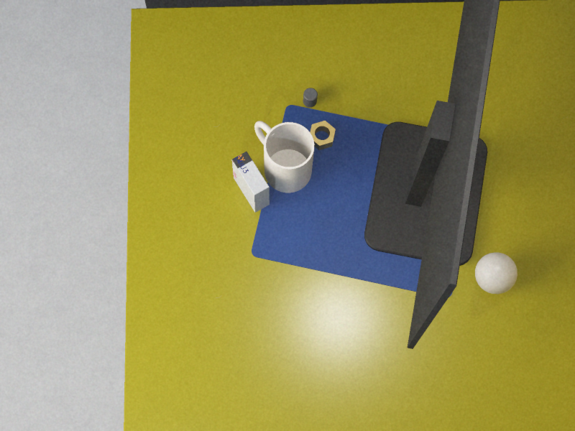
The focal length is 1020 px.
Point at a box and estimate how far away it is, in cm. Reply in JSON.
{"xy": [251, 182], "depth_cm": 153.1}
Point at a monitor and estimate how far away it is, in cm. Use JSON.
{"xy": [451, 167], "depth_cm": 126.3}
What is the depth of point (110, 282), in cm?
242.8
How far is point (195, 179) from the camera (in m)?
1.623
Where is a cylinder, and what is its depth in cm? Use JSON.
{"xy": [310, 97], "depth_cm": 163.9}
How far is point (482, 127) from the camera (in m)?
1.658
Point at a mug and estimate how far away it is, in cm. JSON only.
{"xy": [287, 153], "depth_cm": 163.2}
